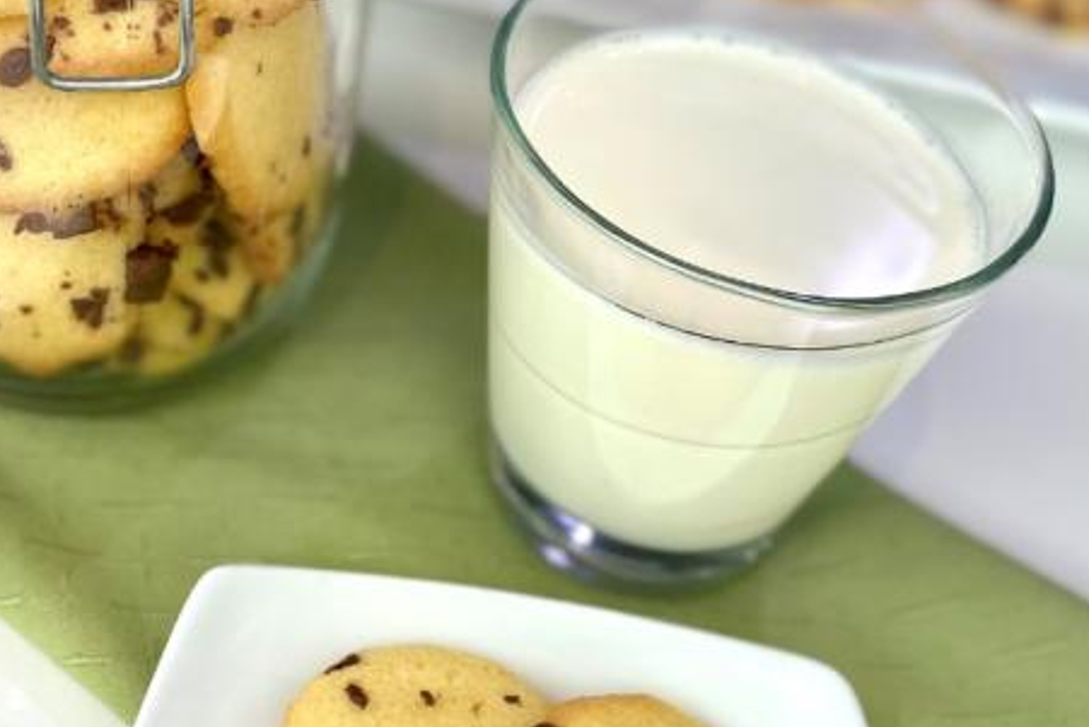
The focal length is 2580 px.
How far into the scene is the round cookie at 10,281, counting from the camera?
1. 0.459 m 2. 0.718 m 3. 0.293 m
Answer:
1
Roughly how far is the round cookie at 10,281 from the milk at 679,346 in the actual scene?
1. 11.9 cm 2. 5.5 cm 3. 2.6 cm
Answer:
1
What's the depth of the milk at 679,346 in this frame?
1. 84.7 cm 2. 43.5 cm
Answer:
2
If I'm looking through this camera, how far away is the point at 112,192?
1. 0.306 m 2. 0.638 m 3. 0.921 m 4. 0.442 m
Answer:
4
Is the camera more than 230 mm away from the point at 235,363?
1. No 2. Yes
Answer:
2
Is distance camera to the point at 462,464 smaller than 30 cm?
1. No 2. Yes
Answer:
1
